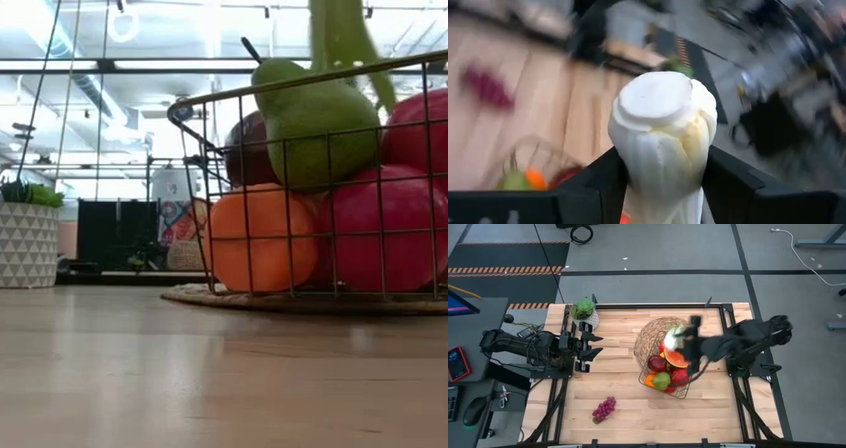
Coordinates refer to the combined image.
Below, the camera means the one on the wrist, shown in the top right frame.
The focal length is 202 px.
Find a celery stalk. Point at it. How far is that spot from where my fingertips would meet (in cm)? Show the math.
Where the fingertips would meet: pixel (666, 147), depth ≈ 10.9 cm
Celery stalk: pixel (662, 137), depth ≈ 7.2 cm
Ahead = object depth - fingertip depth = 7.2 - 10.9 = -3.7 cm
Right of the fingertips ≈ -0.5 cm
Down from the fingertips ≈ -1.0 cm
Total distance = √(ahead² + right² + down²) = √((-3.7)² + (-0.5)² + (-1.0)²) = 3.9 cm
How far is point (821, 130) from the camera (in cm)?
244.7
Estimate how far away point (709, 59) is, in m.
3.097
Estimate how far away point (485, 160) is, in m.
0.406
